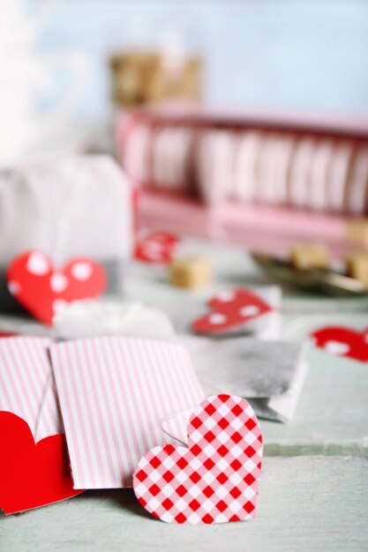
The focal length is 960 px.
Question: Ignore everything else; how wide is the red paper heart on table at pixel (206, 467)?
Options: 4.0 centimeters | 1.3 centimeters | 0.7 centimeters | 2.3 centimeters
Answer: 4.0 centimeters

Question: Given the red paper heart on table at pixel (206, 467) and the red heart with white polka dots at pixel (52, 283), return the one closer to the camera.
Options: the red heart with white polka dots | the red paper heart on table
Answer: the red paper heart on table

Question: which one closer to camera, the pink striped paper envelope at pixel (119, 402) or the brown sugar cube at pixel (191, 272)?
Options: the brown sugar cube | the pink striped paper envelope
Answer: the pink striped paper envelope

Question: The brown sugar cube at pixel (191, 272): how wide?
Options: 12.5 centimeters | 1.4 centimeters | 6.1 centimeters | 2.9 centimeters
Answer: 1.4 centimeters

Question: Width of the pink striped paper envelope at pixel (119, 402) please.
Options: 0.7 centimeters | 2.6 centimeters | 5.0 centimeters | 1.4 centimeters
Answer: 5.0 centimeters

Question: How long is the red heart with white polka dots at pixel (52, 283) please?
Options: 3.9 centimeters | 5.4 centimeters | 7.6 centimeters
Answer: 3.9 centimeters

